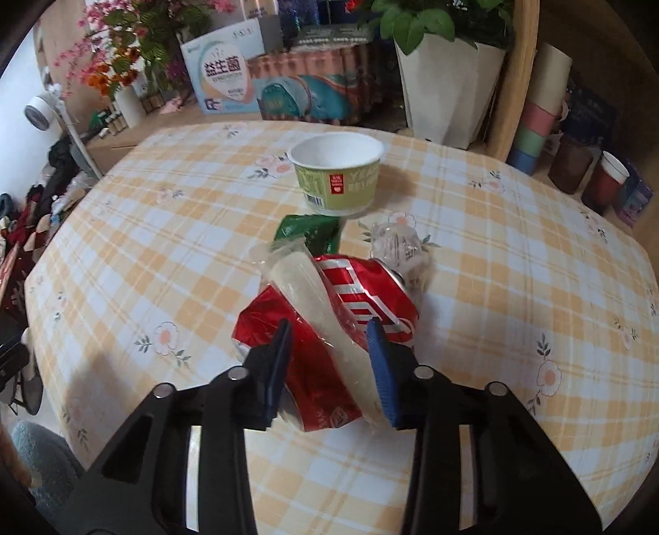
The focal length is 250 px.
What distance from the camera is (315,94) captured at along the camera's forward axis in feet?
1.115

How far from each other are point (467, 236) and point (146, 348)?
1.022ft

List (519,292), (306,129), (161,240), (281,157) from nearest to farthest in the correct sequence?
(519,292)
(161,240)
(281,157)
(306,129)

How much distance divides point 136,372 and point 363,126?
0.469m

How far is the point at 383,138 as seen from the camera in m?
0.323

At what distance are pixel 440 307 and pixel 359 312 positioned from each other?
0.269 feet

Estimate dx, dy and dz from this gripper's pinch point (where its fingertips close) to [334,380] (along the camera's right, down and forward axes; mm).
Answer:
(1, 23, -9)

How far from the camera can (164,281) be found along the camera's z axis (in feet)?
0.690

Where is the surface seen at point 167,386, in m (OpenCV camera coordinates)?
(-0.054, 0.041, 0.064)

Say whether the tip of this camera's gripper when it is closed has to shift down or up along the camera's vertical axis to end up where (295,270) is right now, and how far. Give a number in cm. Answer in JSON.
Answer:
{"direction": "up", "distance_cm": 3.3}

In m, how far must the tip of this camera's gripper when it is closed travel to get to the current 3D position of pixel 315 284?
0.028

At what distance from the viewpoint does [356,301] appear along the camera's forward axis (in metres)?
0.135

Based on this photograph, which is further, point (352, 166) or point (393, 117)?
point (393, 117)

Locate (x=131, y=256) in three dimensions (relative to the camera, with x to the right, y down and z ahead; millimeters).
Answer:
(-238, -9, 235)

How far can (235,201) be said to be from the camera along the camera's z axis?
0.265m

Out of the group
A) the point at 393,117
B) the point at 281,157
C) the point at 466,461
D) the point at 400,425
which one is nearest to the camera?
the point at 400,425

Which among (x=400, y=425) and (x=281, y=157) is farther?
(x=281, y=157)

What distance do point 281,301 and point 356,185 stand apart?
116 mm

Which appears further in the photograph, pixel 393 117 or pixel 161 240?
pixel 393 117

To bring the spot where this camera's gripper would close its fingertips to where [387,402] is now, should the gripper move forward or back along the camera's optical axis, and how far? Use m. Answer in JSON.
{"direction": "back", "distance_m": 0.055}

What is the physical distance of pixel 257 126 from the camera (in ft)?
1.258

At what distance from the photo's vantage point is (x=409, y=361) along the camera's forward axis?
0.085m

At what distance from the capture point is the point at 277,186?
0.897 ft

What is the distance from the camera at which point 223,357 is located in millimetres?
168

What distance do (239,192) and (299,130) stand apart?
159mm

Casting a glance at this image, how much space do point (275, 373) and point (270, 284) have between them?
0.235ft

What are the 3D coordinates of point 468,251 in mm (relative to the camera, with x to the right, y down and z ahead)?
(125, -11, 205)
